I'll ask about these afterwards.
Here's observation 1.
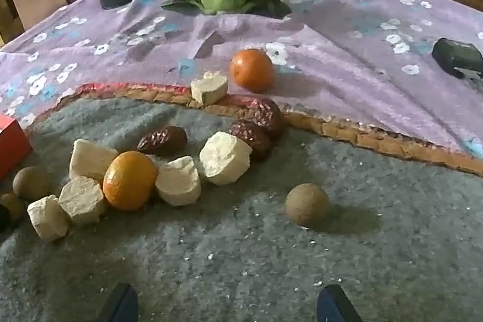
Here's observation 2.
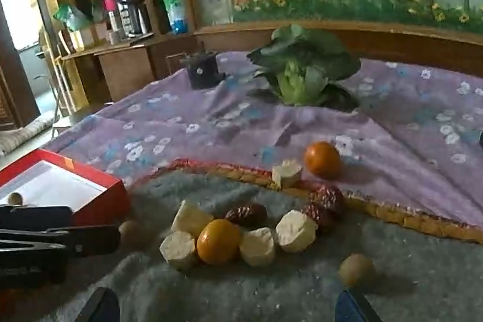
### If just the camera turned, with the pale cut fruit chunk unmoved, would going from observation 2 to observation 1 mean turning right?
Yes.

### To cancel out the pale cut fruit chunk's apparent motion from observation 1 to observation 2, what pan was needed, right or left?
Right.

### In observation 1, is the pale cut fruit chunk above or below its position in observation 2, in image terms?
Above.

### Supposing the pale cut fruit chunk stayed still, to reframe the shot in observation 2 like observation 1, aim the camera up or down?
Down.

